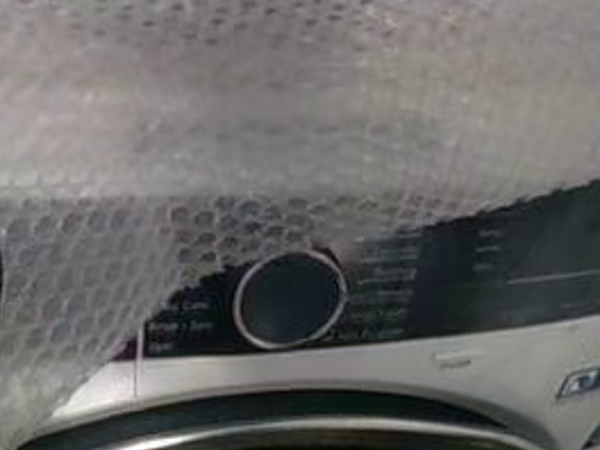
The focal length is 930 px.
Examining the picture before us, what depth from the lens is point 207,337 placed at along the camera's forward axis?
1.242 feet

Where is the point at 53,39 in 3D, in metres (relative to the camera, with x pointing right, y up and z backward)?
(-0.067, 0.050, -0.241)

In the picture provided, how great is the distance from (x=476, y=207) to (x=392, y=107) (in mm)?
80

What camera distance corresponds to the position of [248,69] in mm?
266

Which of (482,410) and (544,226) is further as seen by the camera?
(482,410)

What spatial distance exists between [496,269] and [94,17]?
0.805ft

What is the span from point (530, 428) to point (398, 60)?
31.1 cm

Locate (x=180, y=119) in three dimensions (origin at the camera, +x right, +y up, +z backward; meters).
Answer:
(-0.037, 0.032, -0.277)

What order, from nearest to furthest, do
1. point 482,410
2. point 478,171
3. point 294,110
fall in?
point 294,110 → point 478,171 → point 482,410

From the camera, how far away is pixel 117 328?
34.8 cm

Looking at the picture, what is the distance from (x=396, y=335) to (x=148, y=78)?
209 mm

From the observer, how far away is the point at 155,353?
37.8 centimetres

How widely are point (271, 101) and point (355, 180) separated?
0.177 feet

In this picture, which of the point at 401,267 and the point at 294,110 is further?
the point at 401,267

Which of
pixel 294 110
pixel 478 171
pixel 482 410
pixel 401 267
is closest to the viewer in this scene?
pixel 294 110

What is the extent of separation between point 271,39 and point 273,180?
6.5 cm

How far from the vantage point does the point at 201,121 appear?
0.919 ft

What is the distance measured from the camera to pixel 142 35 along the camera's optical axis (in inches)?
9.74

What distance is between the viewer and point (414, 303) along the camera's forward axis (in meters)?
0.416

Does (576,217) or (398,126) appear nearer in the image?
(398,126)

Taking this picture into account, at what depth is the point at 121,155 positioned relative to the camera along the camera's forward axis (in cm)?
28.3

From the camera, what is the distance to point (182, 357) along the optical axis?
384 mm

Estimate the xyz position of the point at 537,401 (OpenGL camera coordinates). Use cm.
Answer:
(12.6, -9.4, -50.3)
